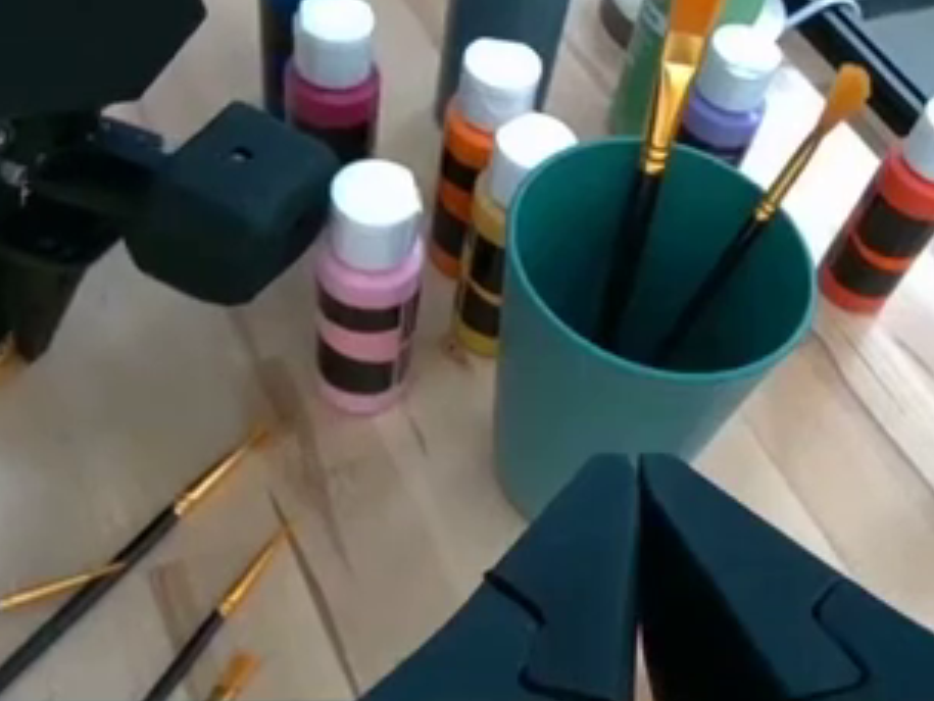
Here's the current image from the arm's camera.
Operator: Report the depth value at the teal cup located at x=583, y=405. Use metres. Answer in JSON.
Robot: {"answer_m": 0.269}
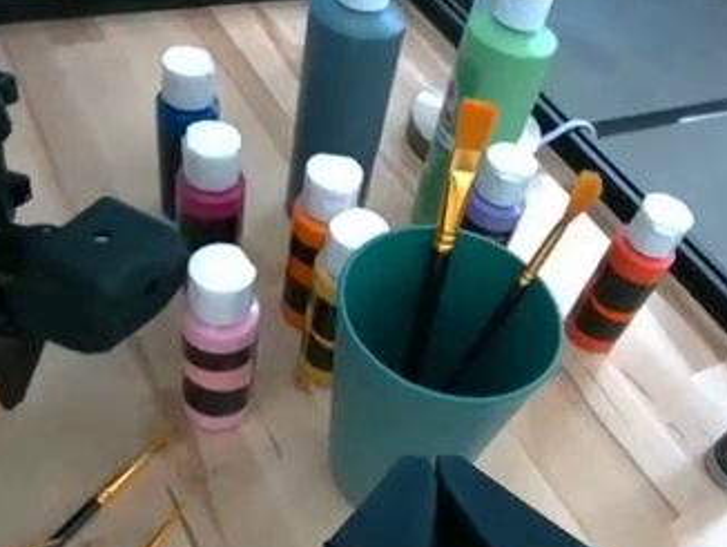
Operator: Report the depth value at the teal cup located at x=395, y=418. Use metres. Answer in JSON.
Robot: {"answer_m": 0.267}
